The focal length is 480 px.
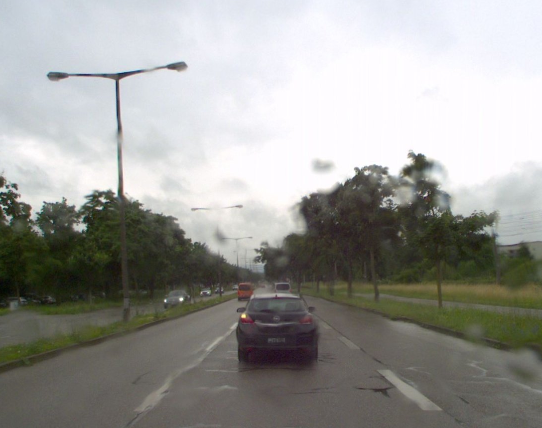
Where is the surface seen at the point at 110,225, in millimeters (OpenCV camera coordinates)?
(-19198, 1577, 58467)

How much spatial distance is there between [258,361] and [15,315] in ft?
136

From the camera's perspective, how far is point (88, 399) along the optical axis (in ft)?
21.6

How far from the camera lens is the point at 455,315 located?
17067 millimetres

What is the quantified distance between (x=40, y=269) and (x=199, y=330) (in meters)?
42.8

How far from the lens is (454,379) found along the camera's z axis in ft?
25.0

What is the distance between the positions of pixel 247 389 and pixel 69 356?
5.05 meters

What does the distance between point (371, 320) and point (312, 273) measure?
2250 inches

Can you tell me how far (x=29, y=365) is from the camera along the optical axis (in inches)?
382

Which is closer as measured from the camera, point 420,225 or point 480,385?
point 480,385

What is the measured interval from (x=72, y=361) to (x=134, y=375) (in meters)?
2.72

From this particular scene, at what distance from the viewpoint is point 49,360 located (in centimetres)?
1055

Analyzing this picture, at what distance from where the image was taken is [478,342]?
12.5m

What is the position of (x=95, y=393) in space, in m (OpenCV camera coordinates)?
(-2.66, 2.68, 7.07)

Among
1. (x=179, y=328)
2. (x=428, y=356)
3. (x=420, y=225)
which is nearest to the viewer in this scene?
(x=428, y=356)

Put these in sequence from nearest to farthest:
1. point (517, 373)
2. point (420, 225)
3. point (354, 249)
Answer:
point (517, 373)
point (420, 225)
point (354, 249)

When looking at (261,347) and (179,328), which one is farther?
(179,328)

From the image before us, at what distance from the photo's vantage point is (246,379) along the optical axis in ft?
27.4

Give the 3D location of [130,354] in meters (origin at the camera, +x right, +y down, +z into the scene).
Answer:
(-3.40, 3.35, 11.41)

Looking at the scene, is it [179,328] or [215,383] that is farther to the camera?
[179,328]

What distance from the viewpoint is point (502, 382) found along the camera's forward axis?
7.17m

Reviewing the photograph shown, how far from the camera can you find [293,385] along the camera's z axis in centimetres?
769

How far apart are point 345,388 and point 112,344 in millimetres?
8652
